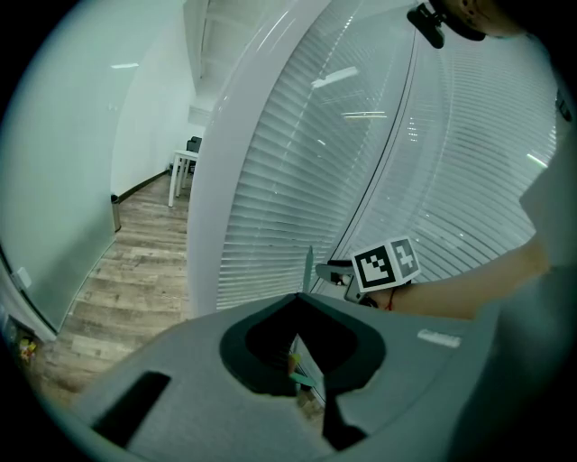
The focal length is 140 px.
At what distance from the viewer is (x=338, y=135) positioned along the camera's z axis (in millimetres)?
289

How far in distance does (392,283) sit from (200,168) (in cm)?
31.2

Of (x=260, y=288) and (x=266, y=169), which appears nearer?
(x=266, y=169)

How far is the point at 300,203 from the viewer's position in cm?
33.4

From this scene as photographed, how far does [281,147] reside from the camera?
24.2cm

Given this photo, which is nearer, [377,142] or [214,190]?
[214,190]

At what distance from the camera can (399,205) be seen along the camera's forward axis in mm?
366

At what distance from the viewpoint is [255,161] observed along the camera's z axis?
0.758 feet

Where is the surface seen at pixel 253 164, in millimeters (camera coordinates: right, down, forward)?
(-72, -119, 232)

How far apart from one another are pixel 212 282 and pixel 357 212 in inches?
19.11

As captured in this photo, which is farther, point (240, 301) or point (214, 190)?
point (240, 301)

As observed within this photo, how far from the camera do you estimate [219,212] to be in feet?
0.746

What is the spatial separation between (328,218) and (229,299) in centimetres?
39.0

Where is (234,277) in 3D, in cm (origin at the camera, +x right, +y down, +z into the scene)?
(-15.4, 13.0, 33.6)

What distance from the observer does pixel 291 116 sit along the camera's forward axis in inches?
8.56

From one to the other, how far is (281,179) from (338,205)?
213 millimetres

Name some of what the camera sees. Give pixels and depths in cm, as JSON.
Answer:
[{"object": "white table", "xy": [182, 167], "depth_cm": 172.5}]

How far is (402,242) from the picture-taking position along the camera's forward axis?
0.491 ft
